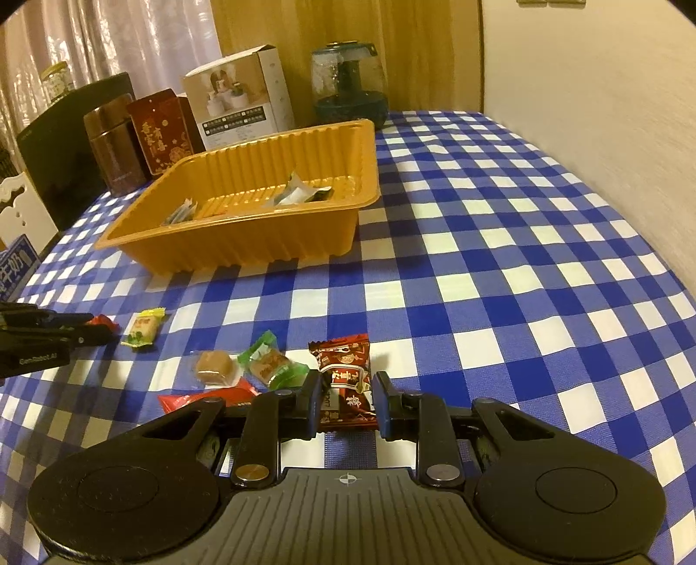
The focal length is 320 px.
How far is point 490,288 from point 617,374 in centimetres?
11.7

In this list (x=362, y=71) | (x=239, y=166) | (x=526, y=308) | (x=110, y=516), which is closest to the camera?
(x=110, y=516)

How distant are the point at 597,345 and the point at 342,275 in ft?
0.66

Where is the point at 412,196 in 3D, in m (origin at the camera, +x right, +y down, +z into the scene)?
(0.070, -0.113, 0.335)

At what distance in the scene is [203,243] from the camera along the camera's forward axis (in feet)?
0.84

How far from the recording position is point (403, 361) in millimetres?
196

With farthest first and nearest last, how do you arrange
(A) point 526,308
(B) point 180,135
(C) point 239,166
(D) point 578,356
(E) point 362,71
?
(B) point 180,135 > (E) point 362,71 > (C) point 239,166 > (A) point 526,308 > (D) point 578,356

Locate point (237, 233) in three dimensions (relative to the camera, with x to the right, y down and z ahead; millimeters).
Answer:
(-88, -54, 246)

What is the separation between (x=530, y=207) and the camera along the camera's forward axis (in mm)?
299

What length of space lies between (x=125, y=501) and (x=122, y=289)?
1.093 feet

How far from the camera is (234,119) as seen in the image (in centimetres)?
43.8

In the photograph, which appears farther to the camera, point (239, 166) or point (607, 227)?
point (239, 166)

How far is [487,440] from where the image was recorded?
70mm

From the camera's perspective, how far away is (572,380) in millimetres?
163

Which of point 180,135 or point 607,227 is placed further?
point 180,135

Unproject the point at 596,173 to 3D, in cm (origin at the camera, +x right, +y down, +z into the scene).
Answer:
(32.0, -16.4, 30.3)

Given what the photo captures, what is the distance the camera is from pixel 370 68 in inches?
16.63

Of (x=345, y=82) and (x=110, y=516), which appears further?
(x=345, y=82)

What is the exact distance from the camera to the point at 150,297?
0.28 metres

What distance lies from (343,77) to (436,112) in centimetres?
24.3

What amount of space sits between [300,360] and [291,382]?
23mm

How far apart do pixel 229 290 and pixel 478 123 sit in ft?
1.76

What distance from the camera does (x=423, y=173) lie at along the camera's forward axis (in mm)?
373
